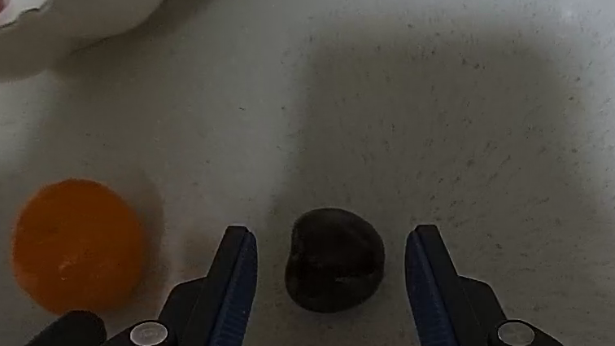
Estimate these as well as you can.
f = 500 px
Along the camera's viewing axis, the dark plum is 0.124 metres out.
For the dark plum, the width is 0.025 metres.
